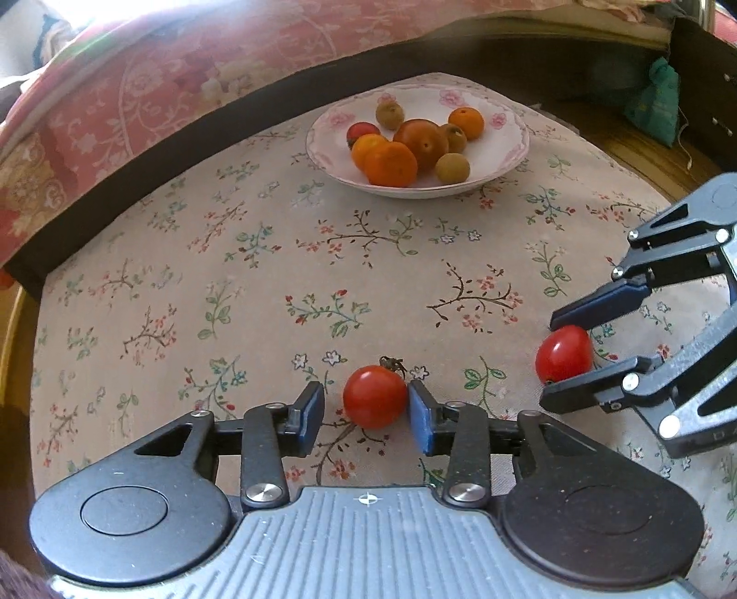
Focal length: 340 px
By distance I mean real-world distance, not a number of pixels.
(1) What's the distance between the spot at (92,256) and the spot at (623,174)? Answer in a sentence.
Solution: The actual distance between the spot at (92,256) and the spot at (623,174) is close to 54.2 centimetres.
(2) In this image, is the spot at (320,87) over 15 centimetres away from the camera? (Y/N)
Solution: Y
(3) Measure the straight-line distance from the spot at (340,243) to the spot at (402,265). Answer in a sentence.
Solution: The segment joining the spot at (340,243) and the spot at (402,265) has a length of 4.8 centimetres.
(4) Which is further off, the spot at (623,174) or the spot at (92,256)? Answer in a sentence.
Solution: Of the spot at (623,174) and the spot at (92,256), the more distant from the viewpoint is the spot at (92,256).
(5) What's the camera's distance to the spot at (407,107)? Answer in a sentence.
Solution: The estimated depth of the spot at (407,107) from the camera is 30.1 centimetres.
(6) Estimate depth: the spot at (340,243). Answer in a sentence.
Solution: The distance between the lens and the spot at (340,243) is 23.4 centimetres.
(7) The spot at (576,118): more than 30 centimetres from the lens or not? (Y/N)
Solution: Y
